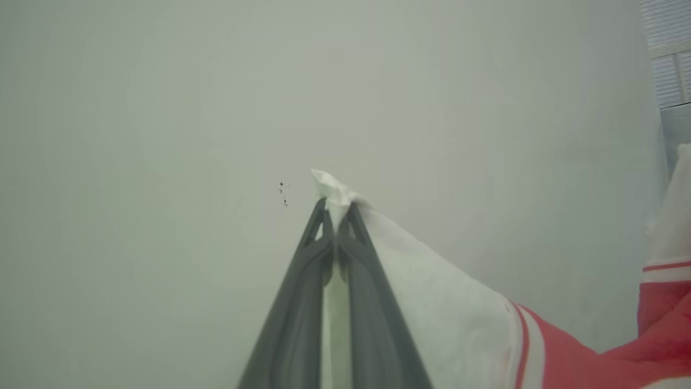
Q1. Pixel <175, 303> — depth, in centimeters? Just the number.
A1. 34.0

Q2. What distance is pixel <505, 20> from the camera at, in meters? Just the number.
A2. 0.450

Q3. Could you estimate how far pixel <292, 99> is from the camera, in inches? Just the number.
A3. 16.0

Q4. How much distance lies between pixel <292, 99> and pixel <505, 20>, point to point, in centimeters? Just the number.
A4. 39.7

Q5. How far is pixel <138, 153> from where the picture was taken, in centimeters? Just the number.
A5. 36.0

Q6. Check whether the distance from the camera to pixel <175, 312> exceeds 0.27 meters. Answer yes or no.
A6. yes

